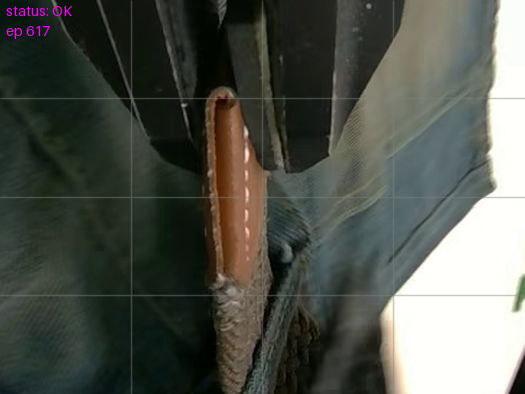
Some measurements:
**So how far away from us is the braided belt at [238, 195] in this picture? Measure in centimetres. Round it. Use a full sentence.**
The photo places the braided belt at [238, 195] at a depth of 8 cm.

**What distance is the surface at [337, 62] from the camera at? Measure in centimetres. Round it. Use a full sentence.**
The surface at [337, 62] has a depth from the camera of 6 cm.

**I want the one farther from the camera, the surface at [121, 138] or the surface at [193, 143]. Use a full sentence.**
Between the surface at [121, 138] and the surface at [193, 143], the more distant from the lens is the surface at [121, 138].

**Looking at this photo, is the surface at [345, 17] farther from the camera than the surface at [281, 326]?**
No.

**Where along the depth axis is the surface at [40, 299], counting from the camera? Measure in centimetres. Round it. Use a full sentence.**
Looking through the camera, the surface at [40, 299] is about 12 cm away.

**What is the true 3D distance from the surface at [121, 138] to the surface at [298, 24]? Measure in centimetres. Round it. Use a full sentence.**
distance from the surface at [121, 138] to the surface at [298, 24] is roughly 8 cm

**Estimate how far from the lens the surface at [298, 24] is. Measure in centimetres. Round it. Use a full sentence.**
The surface at [298, 24] has a depth from the camera of 6 cm.

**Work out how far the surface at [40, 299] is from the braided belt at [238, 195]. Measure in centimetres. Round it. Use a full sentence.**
distance from the surface at [40, 299] to the braided belt at [238, 195] is roughly 6 cm

